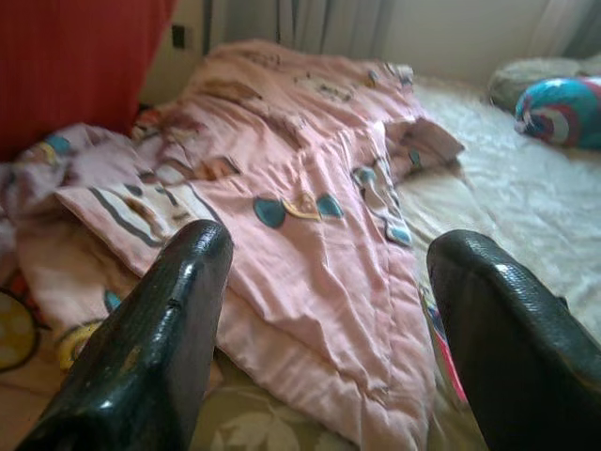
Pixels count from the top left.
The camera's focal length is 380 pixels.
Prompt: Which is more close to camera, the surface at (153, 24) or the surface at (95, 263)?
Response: The surface at (95, 263)

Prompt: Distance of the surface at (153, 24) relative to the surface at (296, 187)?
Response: 0.354 meters

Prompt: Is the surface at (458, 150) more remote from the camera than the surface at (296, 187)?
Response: Yes

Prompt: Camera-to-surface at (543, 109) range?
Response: 1.071 meters

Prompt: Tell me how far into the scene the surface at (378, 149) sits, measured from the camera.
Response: 0.677 meters

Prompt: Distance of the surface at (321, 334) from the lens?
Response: 0.382 meters

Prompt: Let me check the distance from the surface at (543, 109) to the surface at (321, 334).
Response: 1.054 meters

